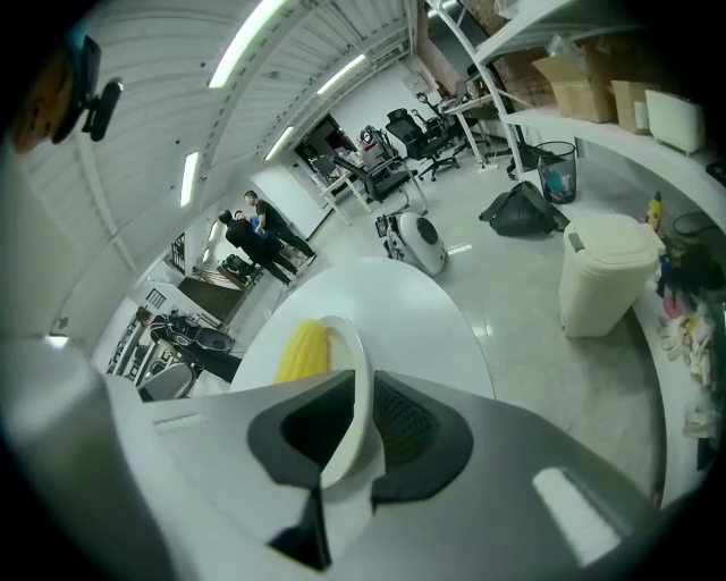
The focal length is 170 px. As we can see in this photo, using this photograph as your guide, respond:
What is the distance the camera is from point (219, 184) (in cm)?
301.1

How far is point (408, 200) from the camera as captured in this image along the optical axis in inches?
76.01

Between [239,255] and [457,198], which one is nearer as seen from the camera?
[457,198]

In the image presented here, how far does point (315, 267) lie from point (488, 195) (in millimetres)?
2396

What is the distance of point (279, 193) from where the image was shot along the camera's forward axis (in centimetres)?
396.1

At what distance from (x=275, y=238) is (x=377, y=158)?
6.778 feet

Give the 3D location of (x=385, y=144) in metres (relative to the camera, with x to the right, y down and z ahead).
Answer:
(0.308, -2.283, 2.248)

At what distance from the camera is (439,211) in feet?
4.828

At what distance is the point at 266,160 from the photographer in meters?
3.376

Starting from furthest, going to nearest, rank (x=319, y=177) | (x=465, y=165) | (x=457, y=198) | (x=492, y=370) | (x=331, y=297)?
(x=319, y=177) > (x=465, y=165) > (x=457, y=198) > (x=492, y=370) > (x=331, y=297)

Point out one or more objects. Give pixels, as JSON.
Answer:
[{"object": "corn", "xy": [301, 350]}]

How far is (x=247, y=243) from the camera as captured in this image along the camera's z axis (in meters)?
2.255

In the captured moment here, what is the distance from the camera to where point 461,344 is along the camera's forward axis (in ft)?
0.362

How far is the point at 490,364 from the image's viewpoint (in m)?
0.560

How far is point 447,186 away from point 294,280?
268.9cm

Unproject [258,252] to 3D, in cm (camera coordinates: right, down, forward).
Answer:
(-168.4, -56.1, 240.1)

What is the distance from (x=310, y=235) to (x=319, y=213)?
86.7cm
